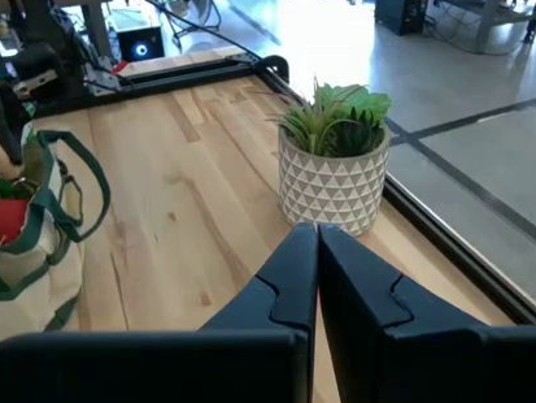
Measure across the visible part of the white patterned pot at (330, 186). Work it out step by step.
Actual size ≈ 12.0 cm
Edge pixels: (280, 181), (382, 182)
Size in pixels = √((382 - 280)² + (182 - 181)²) = 102 px
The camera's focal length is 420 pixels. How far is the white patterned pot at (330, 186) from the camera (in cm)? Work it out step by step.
Depth = focal length · actual size / size in pixels = 420 · 12.0 / 102 = 49.4 cm
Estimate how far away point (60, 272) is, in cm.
37.8
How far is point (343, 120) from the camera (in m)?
0.45
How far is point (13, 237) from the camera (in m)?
0.36
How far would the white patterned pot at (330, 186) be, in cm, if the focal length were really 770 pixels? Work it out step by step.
Depth = focal length · actual size / size in pixels = 770 · 12.0 / 102 = 90.6 cm
